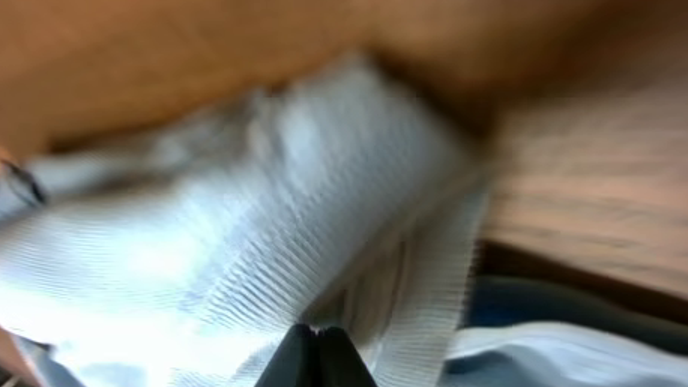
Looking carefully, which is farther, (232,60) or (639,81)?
(232,60)

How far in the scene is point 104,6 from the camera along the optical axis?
130 millimetres

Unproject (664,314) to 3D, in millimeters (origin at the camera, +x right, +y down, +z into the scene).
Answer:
(68, 26, 108)

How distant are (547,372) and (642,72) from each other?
7.9 cm

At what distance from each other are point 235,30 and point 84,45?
6.3 centimetres

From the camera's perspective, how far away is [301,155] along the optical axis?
0.107m

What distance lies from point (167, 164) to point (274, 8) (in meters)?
0.057

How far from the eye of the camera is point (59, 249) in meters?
0.132

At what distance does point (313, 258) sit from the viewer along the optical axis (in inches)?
4.29

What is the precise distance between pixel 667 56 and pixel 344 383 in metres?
0.071

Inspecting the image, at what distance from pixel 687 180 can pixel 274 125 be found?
8.0 centimetres

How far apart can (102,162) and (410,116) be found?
0.102 meters

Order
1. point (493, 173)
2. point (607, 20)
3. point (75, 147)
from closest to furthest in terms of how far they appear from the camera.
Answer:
1. point (607, 20)
2. point (493, 173)
3. point (75, 147)

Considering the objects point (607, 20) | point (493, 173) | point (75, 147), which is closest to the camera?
point (607, 20)

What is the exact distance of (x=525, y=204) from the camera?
0.352 ft

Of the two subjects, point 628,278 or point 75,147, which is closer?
point 628,278

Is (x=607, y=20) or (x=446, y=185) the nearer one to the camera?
(x=607, y=20)

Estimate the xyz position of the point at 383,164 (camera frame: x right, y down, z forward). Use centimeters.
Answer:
(0.8, -0.6, 10.4)

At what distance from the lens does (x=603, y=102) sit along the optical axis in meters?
0.087

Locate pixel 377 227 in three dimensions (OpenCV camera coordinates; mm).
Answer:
(7, 7, 107)

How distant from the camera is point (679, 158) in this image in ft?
0.286

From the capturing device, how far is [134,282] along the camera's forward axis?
128 millimetres

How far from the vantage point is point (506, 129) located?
0.322 feet
